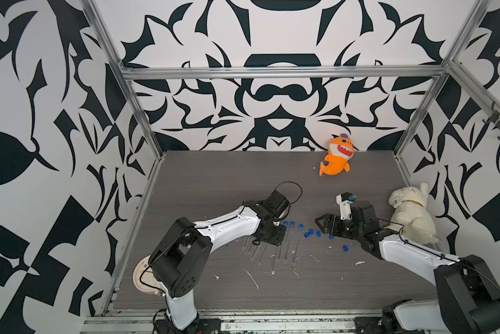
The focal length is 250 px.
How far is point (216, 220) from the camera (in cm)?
55.0
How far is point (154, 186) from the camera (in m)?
1.14
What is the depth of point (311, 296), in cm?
81.8
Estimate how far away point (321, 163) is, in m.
1.14
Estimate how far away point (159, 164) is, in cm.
124.4
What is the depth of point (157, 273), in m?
0.49
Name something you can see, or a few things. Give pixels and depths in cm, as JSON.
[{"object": "orange shark plush toy", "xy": [341, 149], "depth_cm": 114.2}]
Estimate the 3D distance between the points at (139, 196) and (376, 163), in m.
1.12
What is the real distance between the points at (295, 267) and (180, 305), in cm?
43.4
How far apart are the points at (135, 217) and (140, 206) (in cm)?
5.6
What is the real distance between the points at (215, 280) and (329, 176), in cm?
64.0
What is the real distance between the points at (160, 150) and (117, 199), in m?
0.39
